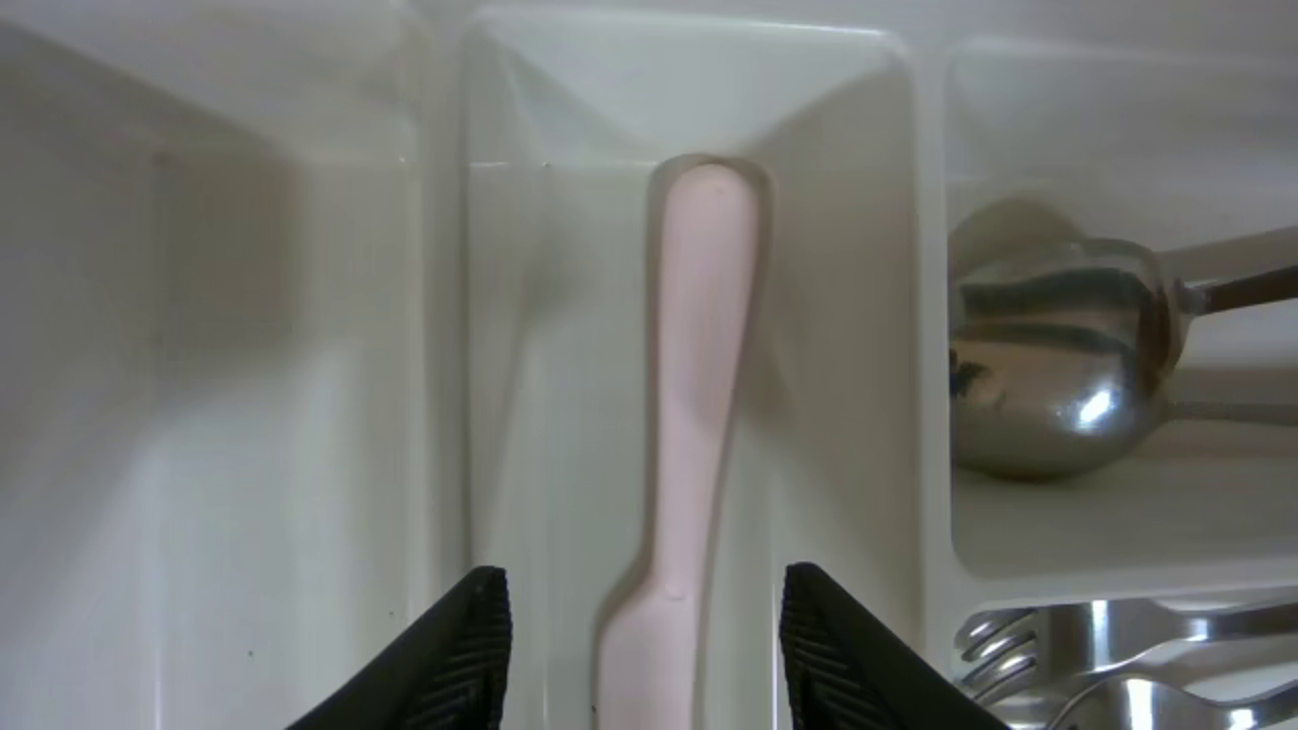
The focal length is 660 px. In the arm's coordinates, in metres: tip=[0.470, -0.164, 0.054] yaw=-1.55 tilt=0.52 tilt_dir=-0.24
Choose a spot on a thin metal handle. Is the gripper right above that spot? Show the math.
Thin metal handle: at (1223, 301)
Spot straight below the gripper: (610, 525)
Gap right in the picture ≈ 0.156 m
Gap up in the picture ≈ 0.056 m
Picture right, in the arm's axes = (cos(yaw), sin(yaw)) = (cos(-1.55), sin(-1.55)) = (0.021, -1.000)
Picture up, in the arm's axes = (-sin(yaw), cos(yaw)) = (1.000, 0.021)
Move = gap right × picture right + gap up × picture up = 0.156 × (0.021, -1.000) + 0.056 × (1.000, 0.021) = (0.059, -0.155) m
New position = tip + move = (0.470, -0.164) + (0.059, -0.155) = (0.529, -0.319) m
Distance to move = √(0.059² + (-0.155)²) = 0.166 m
Lined up (within 0.02 m)? 0.166 ≥ 0.02, so no
